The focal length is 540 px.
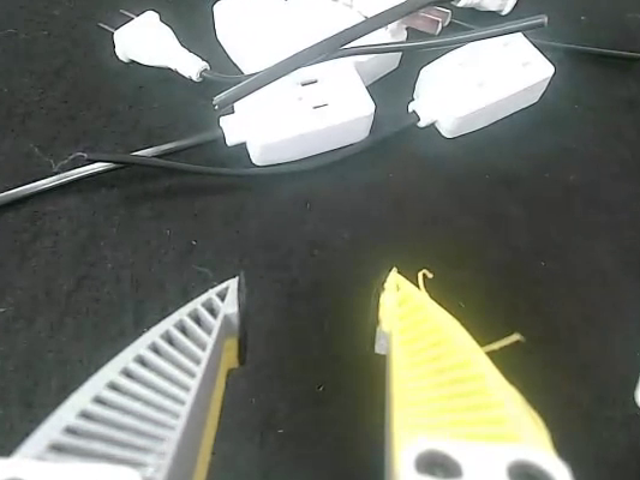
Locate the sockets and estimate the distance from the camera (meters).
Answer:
(294, 118), 0.196 meters

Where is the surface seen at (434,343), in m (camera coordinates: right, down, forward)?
(0.020, 0.018, 0.100)

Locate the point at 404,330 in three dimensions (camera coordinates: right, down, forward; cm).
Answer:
(1.6, 1.7, 10.4)

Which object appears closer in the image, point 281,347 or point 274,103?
point 281,347

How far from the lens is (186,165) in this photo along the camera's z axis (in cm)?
19.7

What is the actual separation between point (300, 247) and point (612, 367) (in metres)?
0.109

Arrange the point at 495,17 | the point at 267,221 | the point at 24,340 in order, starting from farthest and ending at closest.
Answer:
1. the point at 495,17
2. the point at 267,221
3. the point at 24,340

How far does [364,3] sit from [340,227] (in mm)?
94

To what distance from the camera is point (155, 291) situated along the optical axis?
18.0 cm

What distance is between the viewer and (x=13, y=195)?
0.188m

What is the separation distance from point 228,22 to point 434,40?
0.084 m

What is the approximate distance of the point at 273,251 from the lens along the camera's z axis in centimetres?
19.1

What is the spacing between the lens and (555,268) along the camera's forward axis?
7.84 inches

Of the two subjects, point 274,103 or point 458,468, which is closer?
point 458,468

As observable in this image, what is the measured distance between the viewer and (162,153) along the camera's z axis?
20.2cm

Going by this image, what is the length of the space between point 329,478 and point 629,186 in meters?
0.160

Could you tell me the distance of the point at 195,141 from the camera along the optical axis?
204 mm

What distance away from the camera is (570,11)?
0.266 m
